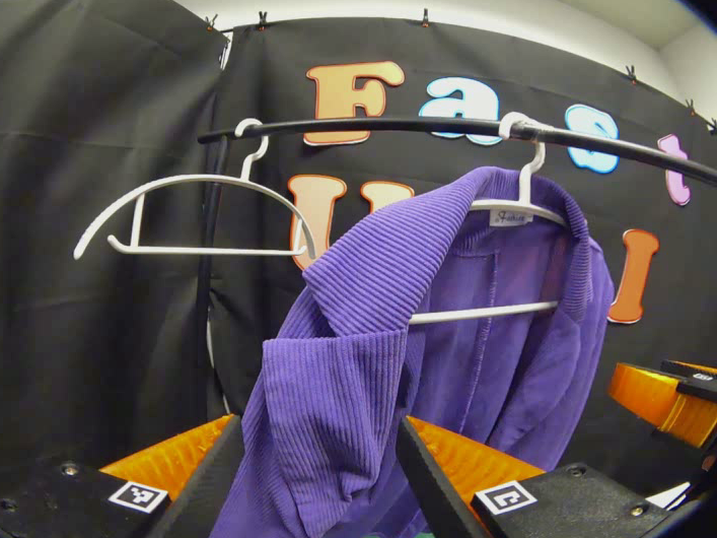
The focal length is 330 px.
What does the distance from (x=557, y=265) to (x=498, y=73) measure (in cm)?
79.3

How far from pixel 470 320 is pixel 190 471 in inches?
9.80

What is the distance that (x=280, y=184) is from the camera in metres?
0.825

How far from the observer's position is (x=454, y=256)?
0.247m

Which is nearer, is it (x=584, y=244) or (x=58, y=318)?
(x=584, y=244)

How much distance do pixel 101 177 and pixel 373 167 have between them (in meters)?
0.653

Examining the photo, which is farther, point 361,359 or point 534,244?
point 534,244

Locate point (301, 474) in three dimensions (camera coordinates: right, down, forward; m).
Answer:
(-0.032, 0.147, 0.164)

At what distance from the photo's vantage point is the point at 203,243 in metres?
0.381

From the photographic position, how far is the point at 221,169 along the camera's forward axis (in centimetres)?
37.9

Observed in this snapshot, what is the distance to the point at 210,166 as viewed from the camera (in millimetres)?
851

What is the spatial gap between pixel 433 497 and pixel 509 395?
10.12 inches

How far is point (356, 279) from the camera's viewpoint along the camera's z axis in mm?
172

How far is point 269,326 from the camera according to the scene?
933 mm

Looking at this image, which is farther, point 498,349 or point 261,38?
point 261,38

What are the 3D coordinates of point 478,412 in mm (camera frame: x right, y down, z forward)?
(127, 167, 289)

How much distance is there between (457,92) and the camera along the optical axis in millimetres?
733

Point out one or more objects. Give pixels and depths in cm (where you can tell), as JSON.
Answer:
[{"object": "white hanger", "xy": [524, 201]}, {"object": "black rail", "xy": [388, 126], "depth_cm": 28.7}, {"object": "empty hanger", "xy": [186, 212]}]
